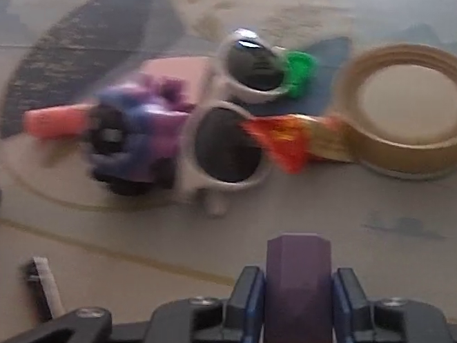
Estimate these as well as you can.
<question>Suppose a robot labels objects in order along a horizontal pass, and the purple block at x=297, y=268 gets a later label than the tape roll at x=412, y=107. Did it start at the left or right?</question>
<answer>Right.</answer>
<question>If the red candy wrapper rolls and bumps the tape roll, does the tape roll get pushed left or right as the camera sees it?</question>
<answer>Right.</answer>
<question>If a robot planned a grasp for the tape roll assuming it was the size of the red candy wrapper, would it underestimate or overestimate the object's width?</question>
<answer>Underestimate.</answer>
<question>If a slot were cut just big enough for the red candy wrapper to pass through lying flat, could the tape roll also pass through it?</question>
<answer>No.</answer>
